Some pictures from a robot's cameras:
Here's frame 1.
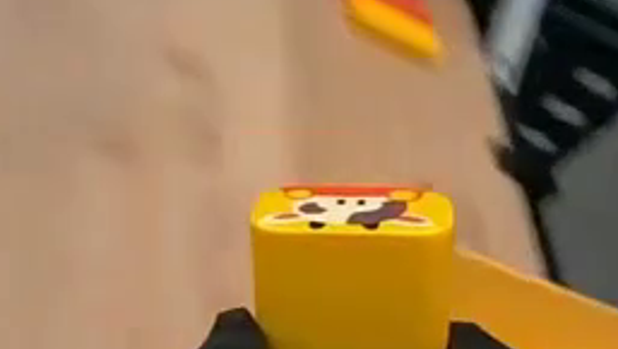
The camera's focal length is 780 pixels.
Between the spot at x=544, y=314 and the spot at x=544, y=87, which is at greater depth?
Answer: the spot at x=544, y=87
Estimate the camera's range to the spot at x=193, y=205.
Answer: 39.5 cm
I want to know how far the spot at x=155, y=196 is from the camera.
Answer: 38.6 cm
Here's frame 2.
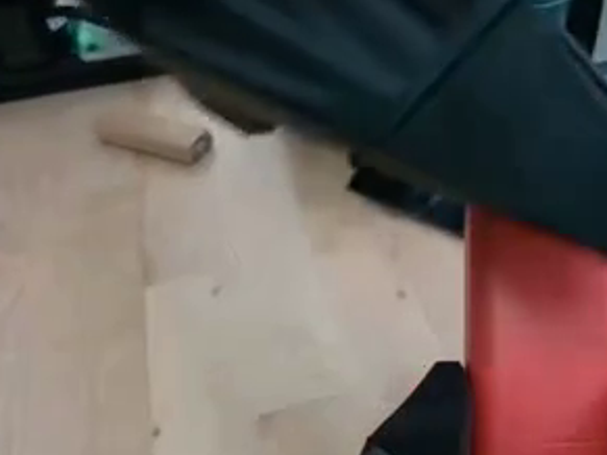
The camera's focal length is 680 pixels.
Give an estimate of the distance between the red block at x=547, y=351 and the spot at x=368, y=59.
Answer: 4.9 cm
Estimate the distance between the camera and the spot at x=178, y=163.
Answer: 46.9 cm
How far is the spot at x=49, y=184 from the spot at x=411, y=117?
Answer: 41.2 cm
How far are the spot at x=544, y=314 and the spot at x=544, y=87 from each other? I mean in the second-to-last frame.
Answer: 43.4 cm
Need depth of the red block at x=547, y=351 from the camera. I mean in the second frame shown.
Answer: 9.2 cm
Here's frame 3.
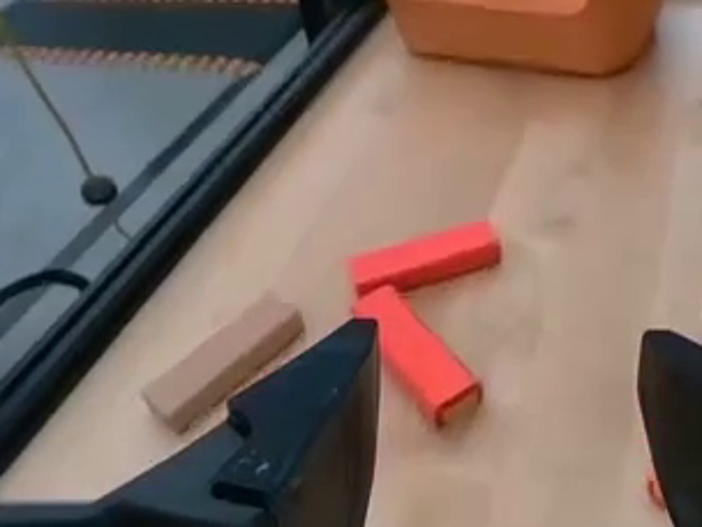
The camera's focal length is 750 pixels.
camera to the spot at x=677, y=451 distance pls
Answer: 8.7 cm
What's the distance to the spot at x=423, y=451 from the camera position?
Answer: 30.6 cm
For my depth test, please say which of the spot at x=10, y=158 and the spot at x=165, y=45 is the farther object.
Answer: the spot at x=165, y=45
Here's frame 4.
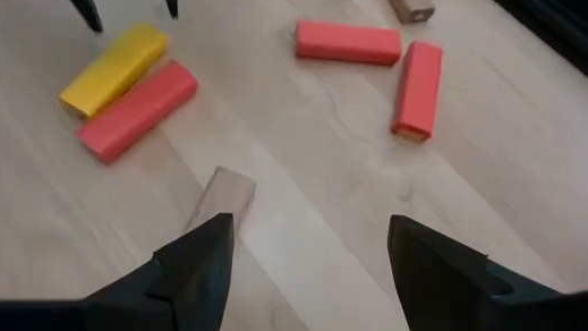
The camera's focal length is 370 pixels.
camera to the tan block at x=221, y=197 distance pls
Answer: 20.0 cm
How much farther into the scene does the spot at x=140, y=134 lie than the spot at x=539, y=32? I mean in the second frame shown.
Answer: 38.7 cm
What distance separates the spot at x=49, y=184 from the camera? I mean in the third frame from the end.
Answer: 46.9 cm
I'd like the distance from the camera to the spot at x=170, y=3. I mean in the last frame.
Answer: 20.9 cm
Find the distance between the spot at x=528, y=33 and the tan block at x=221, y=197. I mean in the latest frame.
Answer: 29.5 cm
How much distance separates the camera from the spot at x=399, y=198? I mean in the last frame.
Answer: 23.4 cm
